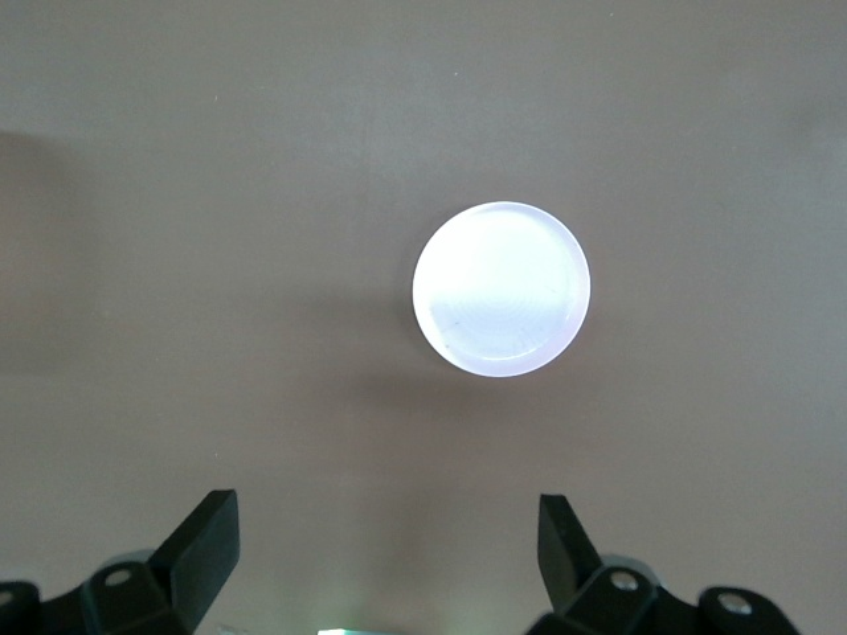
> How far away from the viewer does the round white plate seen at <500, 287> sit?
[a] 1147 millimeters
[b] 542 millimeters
[b]
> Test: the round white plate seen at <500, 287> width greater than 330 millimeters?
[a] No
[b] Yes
[a]
